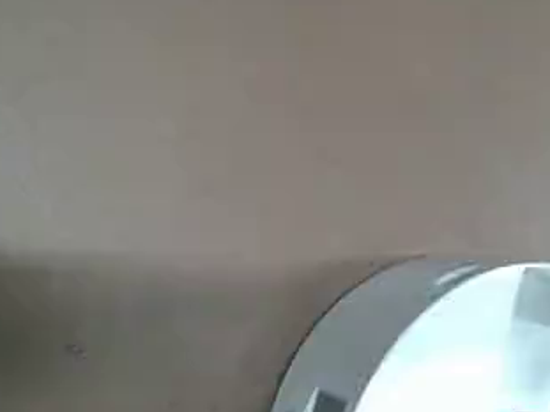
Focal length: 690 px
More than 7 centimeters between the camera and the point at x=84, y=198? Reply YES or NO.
YES
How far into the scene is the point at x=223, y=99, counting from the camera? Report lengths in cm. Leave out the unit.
17.4
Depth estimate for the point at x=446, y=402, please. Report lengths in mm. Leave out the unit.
157
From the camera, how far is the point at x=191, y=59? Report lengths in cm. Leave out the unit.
17.1
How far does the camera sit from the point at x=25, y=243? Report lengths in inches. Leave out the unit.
6.0
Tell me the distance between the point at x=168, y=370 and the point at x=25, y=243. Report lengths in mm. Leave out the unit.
45
